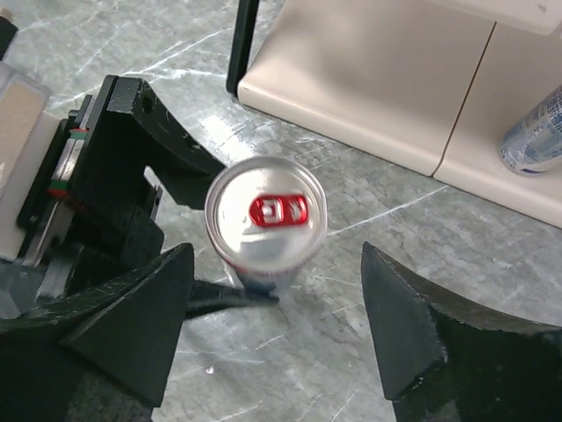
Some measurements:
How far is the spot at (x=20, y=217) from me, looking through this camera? 12.4 cm from the camera.
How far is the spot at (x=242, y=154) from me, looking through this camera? 39.1 cm from the camera.
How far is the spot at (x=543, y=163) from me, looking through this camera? 30.3 cm from the camera.
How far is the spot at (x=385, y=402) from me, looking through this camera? 31.9 cm from the camera.
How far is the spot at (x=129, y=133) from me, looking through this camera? 16.2 cm from the camera.
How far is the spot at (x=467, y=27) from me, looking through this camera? 37.6 cm from the camera.
